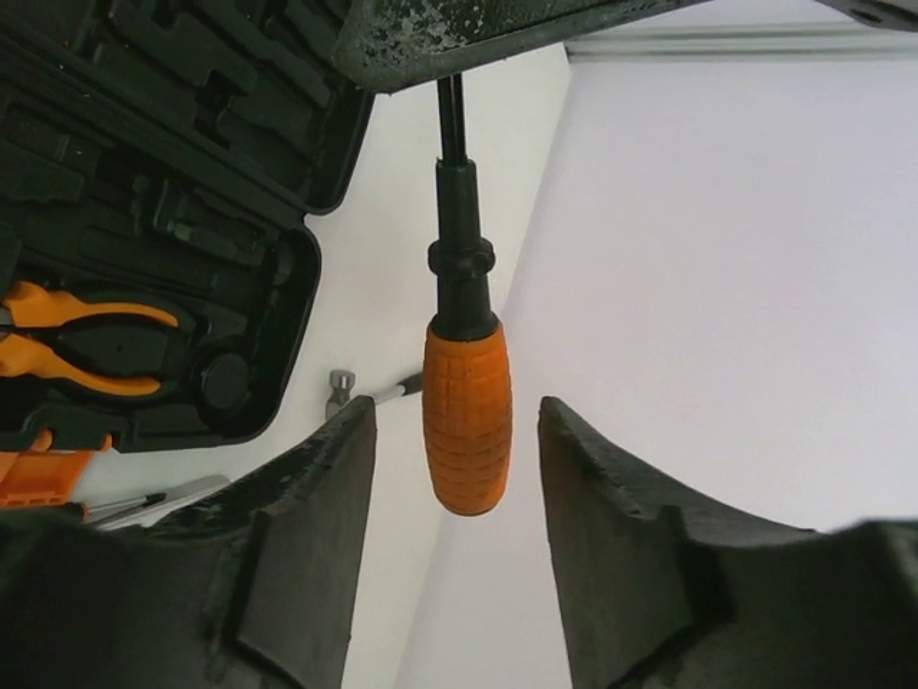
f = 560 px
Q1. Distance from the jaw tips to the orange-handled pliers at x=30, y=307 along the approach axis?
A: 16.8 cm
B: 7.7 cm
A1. B

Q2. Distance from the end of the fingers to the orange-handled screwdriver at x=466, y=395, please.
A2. 0.7 cm

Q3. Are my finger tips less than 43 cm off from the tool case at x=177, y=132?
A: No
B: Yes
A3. B

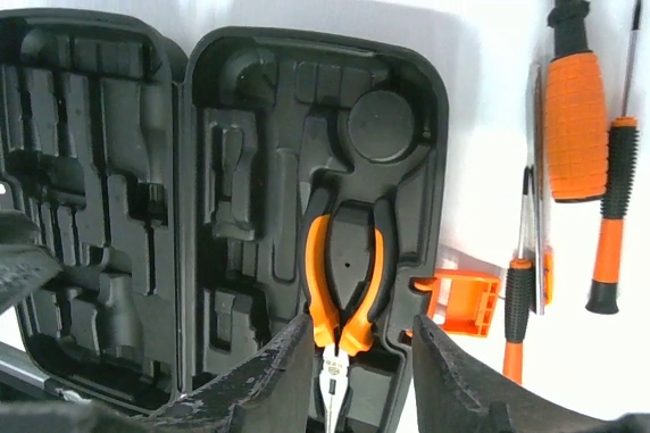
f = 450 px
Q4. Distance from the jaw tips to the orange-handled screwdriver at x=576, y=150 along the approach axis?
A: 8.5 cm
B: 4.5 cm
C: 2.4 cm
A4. A

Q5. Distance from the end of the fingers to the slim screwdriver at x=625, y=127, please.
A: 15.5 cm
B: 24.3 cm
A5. A

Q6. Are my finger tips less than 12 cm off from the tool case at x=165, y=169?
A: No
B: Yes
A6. A

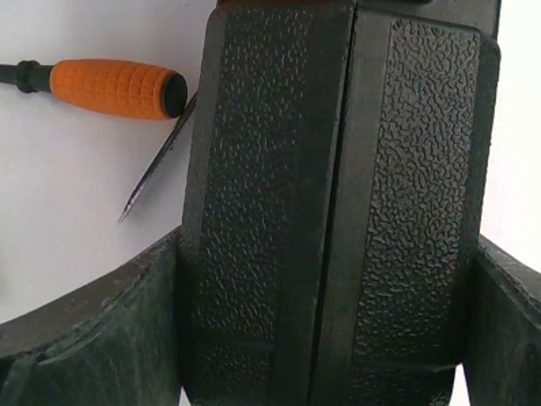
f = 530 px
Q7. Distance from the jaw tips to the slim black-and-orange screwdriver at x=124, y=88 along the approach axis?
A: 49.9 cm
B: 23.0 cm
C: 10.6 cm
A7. C

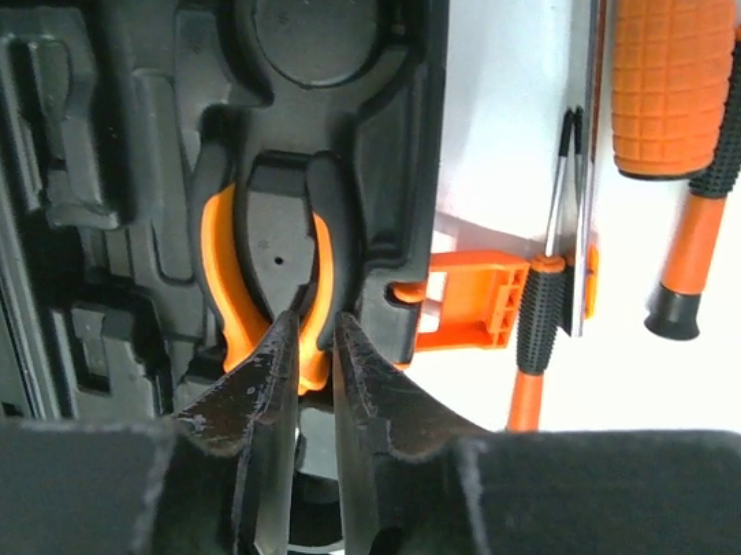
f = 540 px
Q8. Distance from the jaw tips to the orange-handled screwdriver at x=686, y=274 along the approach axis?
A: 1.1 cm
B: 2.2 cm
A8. B

